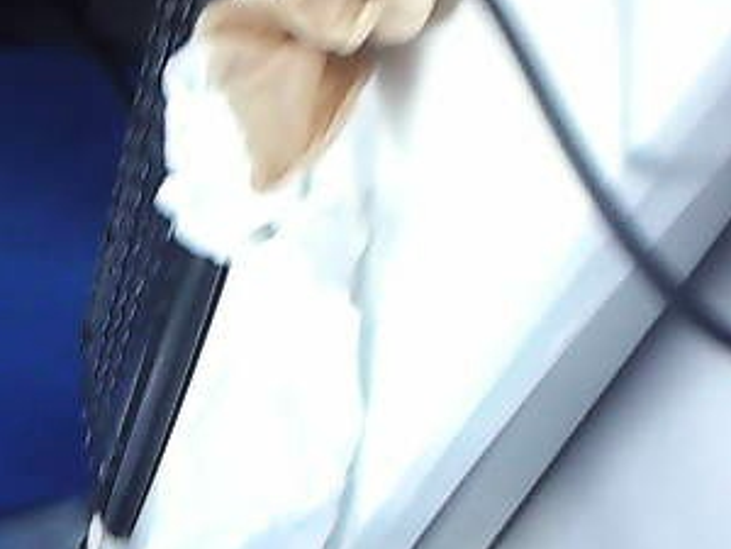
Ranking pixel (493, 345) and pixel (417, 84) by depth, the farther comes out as pixel (417, 84).
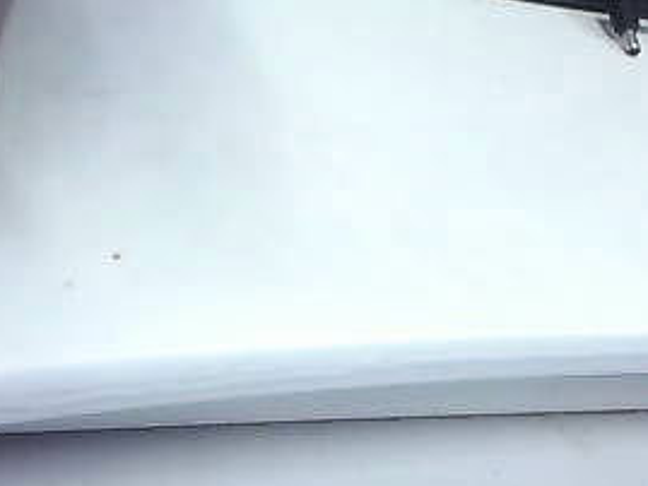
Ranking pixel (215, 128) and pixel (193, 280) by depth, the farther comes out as pixel (215, 128).
